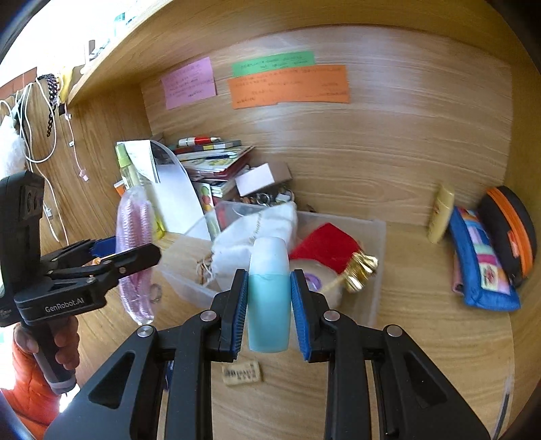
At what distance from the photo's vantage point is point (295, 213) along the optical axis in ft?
0.830

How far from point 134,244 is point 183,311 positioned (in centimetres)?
15.5

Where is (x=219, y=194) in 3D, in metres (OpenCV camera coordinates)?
(-0.078, -0.049, 0.335)

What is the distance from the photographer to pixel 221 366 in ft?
0.627

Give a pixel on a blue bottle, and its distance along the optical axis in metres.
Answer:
[269,298], 0.106 metres

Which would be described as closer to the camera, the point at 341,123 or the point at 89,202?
the point at 341,123

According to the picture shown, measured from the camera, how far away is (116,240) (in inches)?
5.93

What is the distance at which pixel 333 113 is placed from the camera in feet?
0.935

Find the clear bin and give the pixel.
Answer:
(375, 271)

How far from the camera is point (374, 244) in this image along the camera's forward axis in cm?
25.4

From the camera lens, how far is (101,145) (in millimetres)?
326

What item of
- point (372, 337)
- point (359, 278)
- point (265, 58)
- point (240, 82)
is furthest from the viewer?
point (240, 82)

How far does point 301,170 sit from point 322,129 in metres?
0.087

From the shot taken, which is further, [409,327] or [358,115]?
[358,115]

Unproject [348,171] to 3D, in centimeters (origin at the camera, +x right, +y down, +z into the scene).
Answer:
(13.8, -9.1, 33.1)

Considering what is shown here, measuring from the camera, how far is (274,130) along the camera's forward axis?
13.51 inches

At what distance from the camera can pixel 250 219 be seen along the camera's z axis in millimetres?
260

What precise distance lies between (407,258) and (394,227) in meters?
0.080

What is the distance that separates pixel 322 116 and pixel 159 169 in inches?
11.69
